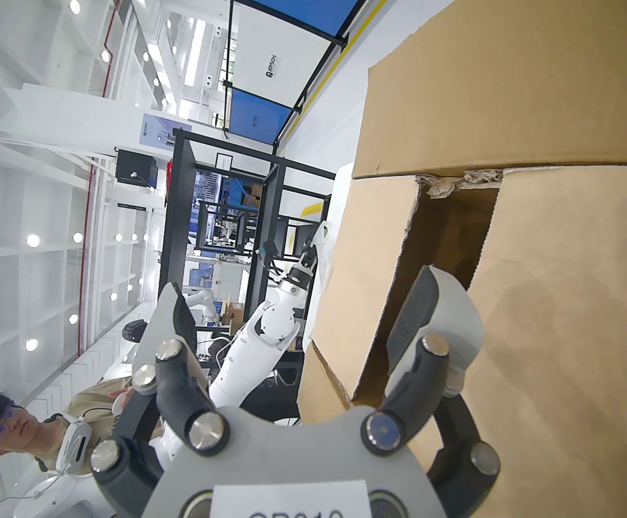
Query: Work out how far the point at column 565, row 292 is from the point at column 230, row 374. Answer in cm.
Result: 57.9cm.
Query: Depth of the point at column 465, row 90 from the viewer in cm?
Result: 14.0cm.
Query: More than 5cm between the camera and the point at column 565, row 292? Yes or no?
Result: Yes.
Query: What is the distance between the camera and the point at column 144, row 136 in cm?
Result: 302.5cm.
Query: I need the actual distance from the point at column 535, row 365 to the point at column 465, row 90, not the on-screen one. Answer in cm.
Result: 15.9cm.
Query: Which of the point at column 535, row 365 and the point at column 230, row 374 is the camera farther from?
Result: The point at column 230, row 374.
